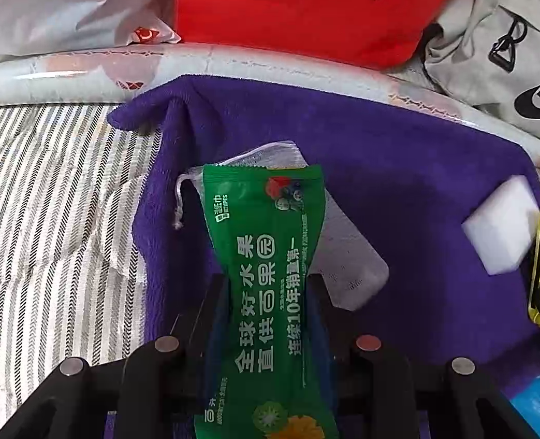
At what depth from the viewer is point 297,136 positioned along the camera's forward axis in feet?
0.66

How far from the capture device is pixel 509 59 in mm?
227

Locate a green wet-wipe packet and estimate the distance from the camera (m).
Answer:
(267, 283), 0.123 m

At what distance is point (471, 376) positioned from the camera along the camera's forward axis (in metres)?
0.06

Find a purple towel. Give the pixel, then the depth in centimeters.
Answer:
(416, 174), 22.8 centimeters

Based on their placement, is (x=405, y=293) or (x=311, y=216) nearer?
(x=311, y=216)

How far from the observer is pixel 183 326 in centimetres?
8.9

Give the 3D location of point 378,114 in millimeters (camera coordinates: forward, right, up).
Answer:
(207, 77, 73)

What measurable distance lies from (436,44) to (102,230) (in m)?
0.35

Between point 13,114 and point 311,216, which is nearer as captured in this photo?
point 311,216

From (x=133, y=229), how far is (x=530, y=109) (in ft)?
1.33

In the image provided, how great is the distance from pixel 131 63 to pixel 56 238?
0.385 ft

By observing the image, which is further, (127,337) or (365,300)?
(365,300)

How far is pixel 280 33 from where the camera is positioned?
0.774 ft

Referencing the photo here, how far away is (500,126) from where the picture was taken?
25.1cm

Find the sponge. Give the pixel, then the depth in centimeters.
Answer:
[501, 229], 19.2 centimeters

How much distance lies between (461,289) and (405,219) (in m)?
0.07

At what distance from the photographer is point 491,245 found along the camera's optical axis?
199 mm

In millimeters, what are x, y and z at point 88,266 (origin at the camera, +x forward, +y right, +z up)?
(153, -99, -27)

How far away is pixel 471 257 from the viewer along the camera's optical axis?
21.2 cm
